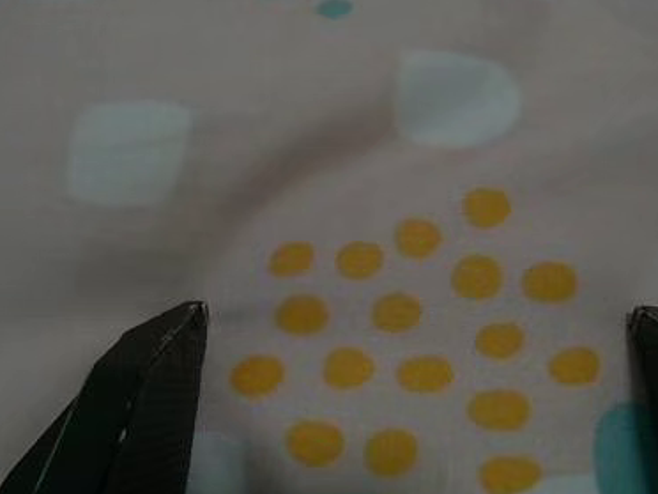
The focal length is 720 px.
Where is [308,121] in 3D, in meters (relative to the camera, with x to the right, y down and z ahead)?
(-0.003, -0.021, 0.122)

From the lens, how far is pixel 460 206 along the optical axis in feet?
0.392

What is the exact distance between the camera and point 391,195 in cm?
12.0

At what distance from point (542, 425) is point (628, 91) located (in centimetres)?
6.6

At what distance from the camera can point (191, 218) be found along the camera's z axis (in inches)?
4.52

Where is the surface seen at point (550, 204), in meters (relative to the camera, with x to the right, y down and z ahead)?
(0.038, -0.007, 0.120)

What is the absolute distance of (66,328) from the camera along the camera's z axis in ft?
0.343

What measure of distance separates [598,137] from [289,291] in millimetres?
61

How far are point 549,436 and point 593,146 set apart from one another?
53mm

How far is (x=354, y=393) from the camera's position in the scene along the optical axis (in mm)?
106

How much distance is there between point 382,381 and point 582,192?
0.158ft

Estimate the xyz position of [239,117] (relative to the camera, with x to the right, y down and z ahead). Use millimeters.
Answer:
(-15, -22, 120)

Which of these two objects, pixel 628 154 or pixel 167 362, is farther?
pixel 628 154

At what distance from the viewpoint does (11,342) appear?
0.343ft

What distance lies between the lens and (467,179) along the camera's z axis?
0.121 meters

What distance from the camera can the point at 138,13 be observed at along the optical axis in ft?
0.418

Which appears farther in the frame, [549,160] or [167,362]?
[549,160]

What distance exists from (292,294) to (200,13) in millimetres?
55

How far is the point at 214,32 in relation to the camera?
12.8 centimetres

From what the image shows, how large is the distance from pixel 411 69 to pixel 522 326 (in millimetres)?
49
